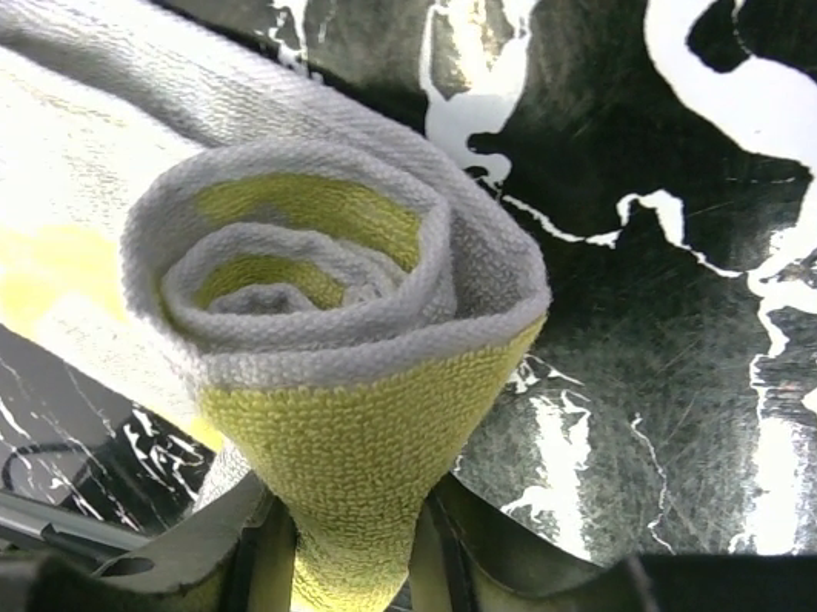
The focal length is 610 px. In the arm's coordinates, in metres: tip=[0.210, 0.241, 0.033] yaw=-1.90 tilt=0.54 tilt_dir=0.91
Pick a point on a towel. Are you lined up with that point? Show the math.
Towel: pixel (239, 246)
Spot straight below the gripper: (395, 395)
Gap right in the image: about -0.017 m
Gap up in the image: about 0.058 m
Image right, in the arm's axes = (cos(yaw), sin(yaw)) = (cos(-1.90), sin(-1.90)) = (-0.323, -0.946)
Image up, in the arm's axes = (-sin(yaw), cos(yaw)) = (0.946, -0.323)
Move = gap right * image right + gap up * image up = -0.017 * (-0.323, -0.946) + 0.058 * (0.946, -0.323) = (0.060, -0.003) m
New position = tip + move = (0.210, 0.241) + (0.060, -0.003) = (0.270, 0.238) m
Length of the move = sqrt(0.060^2 + (-0.003)^2) = 0.060 m
Lined up (within 0.02 m)? 0.060 >= 0.02, so no
